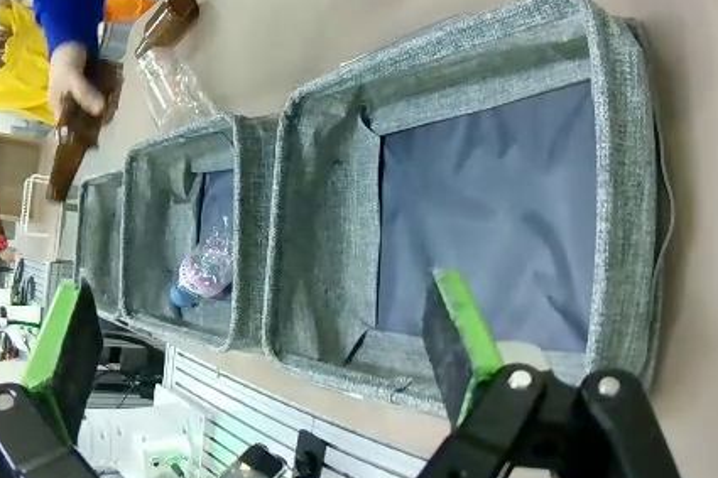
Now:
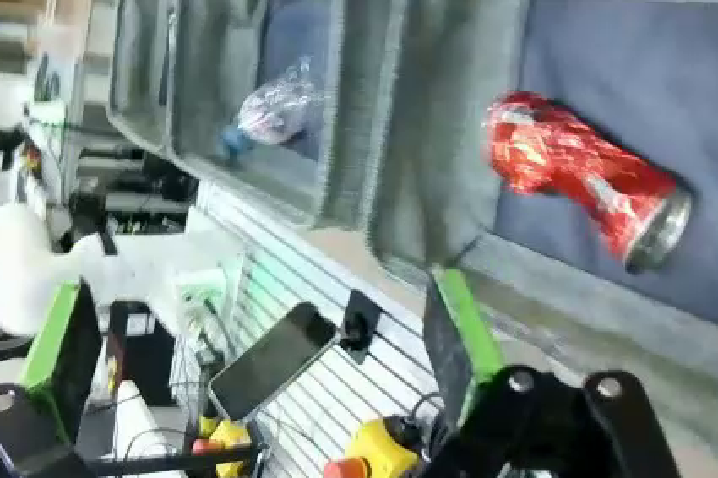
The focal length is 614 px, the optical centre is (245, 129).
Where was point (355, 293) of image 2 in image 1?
[303, 433]
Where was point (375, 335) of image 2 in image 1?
[324, 467]
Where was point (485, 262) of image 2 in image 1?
[371, 354]
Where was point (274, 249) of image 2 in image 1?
[232, 410]
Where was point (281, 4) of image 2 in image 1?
[212, 179]
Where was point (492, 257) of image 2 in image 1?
[376, 348]
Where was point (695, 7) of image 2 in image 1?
[501, 110]
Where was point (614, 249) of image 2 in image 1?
hidden
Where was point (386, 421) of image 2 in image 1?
out of view
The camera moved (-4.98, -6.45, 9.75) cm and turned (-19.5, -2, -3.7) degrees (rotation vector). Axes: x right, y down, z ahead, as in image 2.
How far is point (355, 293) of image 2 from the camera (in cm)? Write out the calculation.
In image 1: (303, 433)
Lens distortion: too large to triangulate
Depth ≈ 72.6 cm
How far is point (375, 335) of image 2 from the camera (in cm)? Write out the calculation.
In image 1: (324, 467)
Lens distortion: too large to triangulate
Depth ≈ 68.6 cm
